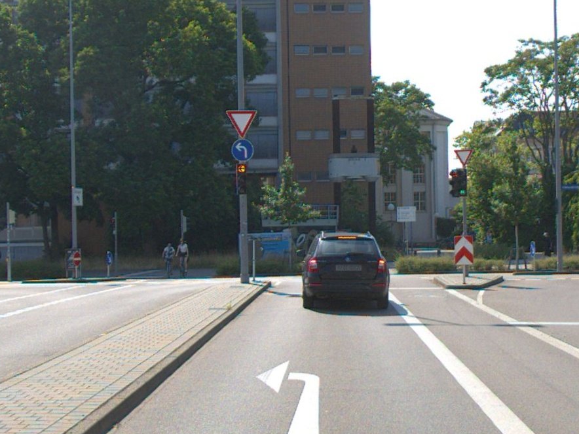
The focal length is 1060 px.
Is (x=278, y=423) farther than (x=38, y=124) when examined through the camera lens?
No

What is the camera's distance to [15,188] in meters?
68.0

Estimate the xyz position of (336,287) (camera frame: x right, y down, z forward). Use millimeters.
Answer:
(910, 1307, 20399)

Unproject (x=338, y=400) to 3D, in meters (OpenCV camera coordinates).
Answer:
(0.44, 1.57, 9.42)

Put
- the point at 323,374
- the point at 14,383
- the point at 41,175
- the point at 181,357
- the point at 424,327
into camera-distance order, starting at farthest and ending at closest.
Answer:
the point at 41,175, the point at 424,327, the point at 181,357, the point at 323,374, the point at 14,383

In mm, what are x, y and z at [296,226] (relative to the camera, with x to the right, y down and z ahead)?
(445, 600, 67640)

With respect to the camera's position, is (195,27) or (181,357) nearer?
(181,357)

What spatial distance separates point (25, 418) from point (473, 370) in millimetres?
5316

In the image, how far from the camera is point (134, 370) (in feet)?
34.8

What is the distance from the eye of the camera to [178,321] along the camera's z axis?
16.3 metres

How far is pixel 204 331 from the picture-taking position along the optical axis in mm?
14619

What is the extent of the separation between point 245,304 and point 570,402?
39.6 feet

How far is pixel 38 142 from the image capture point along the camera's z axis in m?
68.9

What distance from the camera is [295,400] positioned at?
9.45 metres

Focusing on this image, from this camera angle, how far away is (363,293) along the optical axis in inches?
810

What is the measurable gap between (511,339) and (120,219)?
179ft

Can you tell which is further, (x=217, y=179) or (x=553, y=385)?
(x=217, y=179)

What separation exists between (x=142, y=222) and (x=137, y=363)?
187ft

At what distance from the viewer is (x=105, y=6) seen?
222 ft

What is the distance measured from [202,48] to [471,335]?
55.0 meters

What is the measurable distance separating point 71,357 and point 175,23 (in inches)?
2320

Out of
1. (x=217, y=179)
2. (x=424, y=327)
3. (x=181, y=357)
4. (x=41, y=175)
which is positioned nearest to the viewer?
(x=181, y=357)

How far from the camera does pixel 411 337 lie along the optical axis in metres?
15.0
